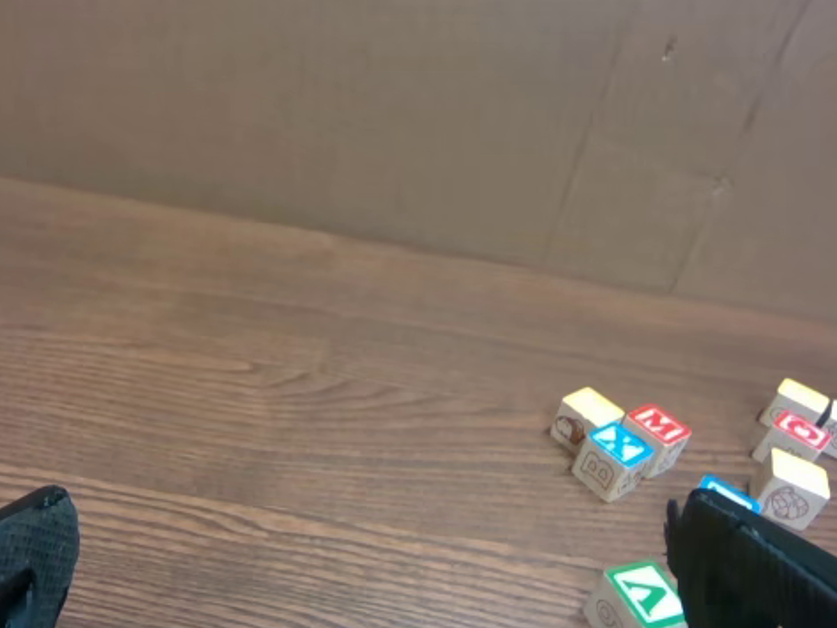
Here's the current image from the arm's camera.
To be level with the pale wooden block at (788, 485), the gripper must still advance 19 centimeters.
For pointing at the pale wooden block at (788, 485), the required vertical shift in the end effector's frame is down.
